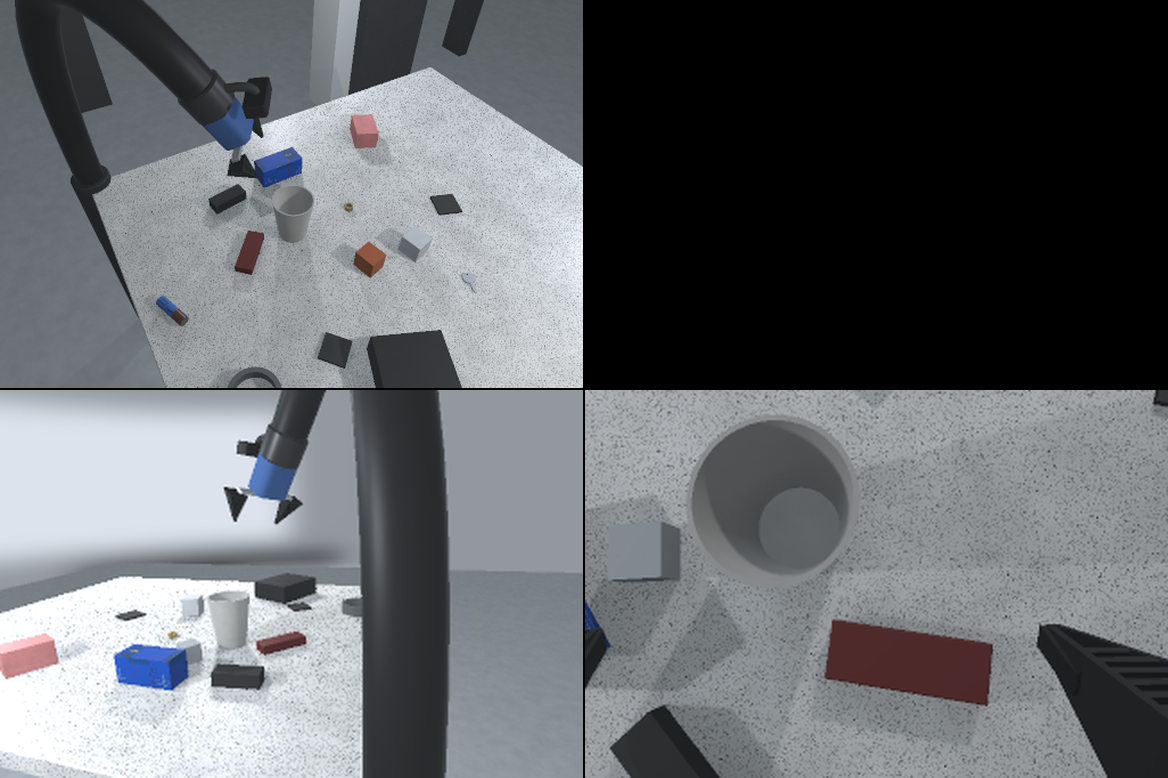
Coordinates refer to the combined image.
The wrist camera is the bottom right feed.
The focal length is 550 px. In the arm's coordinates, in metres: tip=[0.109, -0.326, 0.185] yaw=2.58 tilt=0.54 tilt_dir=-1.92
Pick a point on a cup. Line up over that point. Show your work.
Cup: at (773, 501)
Where the gripper would land: (859, 616)
Error right in the image ≈ -0.056 m
Error up in the image ≈ 0.078 m
Image right, in the arm's axes = (cos(yaw), sin(yaw)) = (cos(2.58), sin(2.58)) = (-0.846, 0.533)
Image up, in the arm's axes = (-sin(yaw), cos(yaw)) = (-0.533, -0.846)
Move = error right × image right + error up × image up = -0.056 × (-0.846, 0.533) + 0.078 × (-0.533, -0.846) = (0.006, -0.096) m
Target = tip + move = (0.109, -0.326) + (0.006, -0.096) = (0.115, -0.422) m
Distance to move = √(0.006² + (-0.096)²) = 0.096 m
Lined up before moving (within 0.02 m)? 0.096 ≥ 0.02, so no
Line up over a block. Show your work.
Block: at (909, 662)
Where the gripper would land: (859, 616)
Error right in the image ≈ 0.030 m
Error up in the image ≈ -0.027 m
Image right, in the arm's axes = (cos(yaw), sin(yaw)) = (cos(2.58), sin(2.58)) = (-0.846, 0.533)
Image up, in the arm's axes = (-sin(yaw), cos(yaw)) = (-0.533, -0.846)
Move = error right × image right + error up × image up = 0.030 × (-0.846, 0.533) + (-0.027) × (-0.533, -0.846) = (-0.011, 0.039) m
Target = tip + move = (0.109, -0.326) + (-0.011, 0.039) = (0.098, -0.287) m
Distance to move = √((-0.011)² + 0.039²) = 0.041 m
Lined up before moving (within 0.02 m)? 0.041 ≥ 0.02, so no
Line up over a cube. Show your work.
Cube: at (642, 551)
Where the gripper would land: (859, 616)
Error right in the image ≈ -0.135 m
Error up in the image ≈ 0.043 m
Image right, in the arm's axes = (cos(yaw), sin(yaw)) = (cos(2.58), sin(2.58)) = (-0.846, 0.533)
Image up, in the arm's axes = (-sin(yaw), cos(yaw)) = (-0.533, -0.846)
Move = error right × image right + error up × image up = -0.135 × (-0.846, 0.533) + 0.043 × (-0.533, -0.846) = (0.091, -0.108) m
Target = tip + move = (0.109, -0.326) + (0.091, -0.108) = (0.200, -0.434) m
Distance to move = √(0.091² + (-0.108)²) = 0.141 m
Lined up before moving (within 0.02 m)? 0.141 ≥ 0.02, so no
